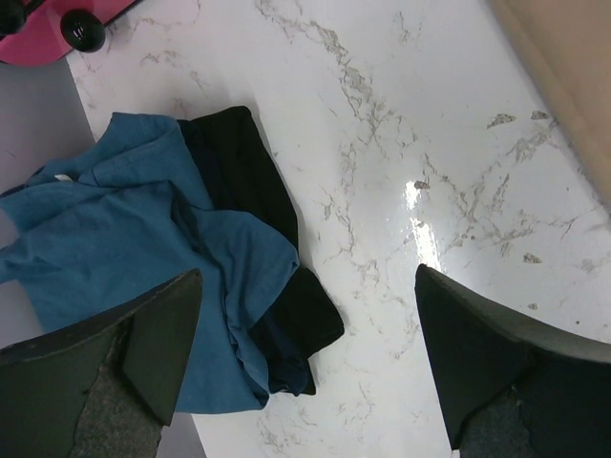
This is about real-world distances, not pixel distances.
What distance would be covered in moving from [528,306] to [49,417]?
0.883 feet

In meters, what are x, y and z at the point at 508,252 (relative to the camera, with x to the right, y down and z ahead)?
(0.131, 0.015, 0.248)

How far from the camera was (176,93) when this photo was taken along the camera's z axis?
0.32m

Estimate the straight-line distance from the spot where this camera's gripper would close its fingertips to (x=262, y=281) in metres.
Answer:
0.14

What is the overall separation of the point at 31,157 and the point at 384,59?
0.34 m

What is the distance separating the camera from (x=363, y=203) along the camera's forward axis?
27.7cm

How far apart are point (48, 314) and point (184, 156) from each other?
21.2cm

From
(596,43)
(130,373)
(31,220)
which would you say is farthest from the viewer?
(31,220)

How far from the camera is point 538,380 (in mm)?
69

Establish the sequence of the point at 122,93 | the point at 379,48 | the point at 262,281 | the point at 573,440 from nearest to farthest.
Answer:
1. the point at 573,440
2. the point at 379,48
3. the point at 262,281
4. the point at 122,93

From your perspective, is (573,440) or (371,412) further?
(371,412)

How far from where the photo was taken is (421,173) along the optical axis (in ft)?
0.84

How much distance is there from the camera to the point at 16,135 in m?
0.35

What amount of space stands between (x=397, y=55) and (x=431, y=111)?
42 mm

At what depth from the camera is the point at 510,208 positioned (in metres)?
0.24

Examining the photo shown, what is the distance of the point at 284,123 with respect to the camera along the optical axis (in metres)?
0.28

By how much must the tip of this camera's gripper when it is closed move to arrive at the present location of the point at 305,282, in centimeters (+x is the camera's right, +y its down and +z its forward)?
(-0.3, 2.3, 15.2)

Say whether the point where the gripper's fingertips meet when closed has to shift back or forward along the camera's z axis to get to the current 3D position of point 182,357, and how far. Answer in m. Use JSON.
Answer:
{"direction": "back", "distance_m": 0.022}

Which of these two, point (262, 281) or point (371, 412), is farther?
point (371, 412)

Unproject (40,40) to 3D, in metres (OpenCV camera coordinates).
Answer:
(-0.223, -0.156, 0.305)

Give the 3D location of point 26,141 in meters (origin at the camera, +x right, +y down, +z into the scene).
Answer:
(-0.274, -0.086, 0.357)

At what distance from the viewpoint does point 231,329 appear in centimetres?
28.2

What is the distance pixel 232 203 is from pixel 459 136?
0.17 metres

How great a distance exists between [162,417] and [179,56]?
0.28 m

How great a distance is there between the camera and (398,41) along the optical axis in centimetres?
24.2

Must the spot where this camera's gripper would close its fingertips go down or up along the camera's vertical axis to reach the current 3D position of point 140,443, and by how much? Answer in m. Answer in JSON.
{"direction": "down", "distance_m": 0.037}

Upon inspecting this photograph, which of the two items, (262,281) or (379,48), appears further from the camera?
(262,281)
